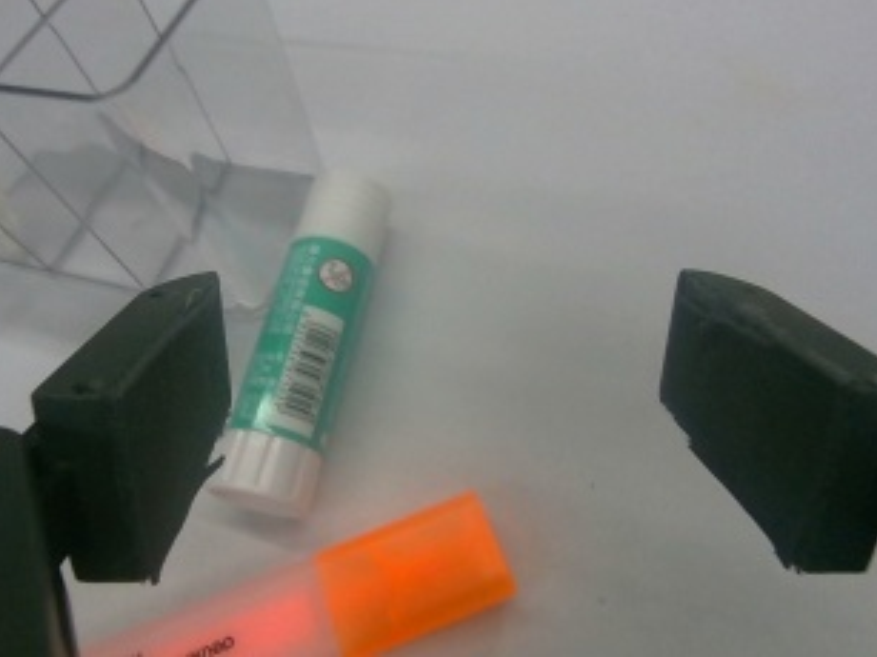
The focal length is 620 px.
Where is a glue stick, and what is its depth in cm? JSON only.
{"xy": [307, 347], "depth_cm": 15.6}
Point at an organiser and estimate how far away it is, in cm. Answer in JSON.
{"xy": [67, 129], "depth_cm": 12.8}
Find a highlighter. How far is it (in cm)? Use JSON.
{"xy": [369, 584], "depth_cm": 13.2}
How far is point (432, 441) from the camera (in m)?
0.16
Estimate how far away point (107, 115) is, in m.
0.12
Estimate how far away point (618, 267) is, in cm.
18.3
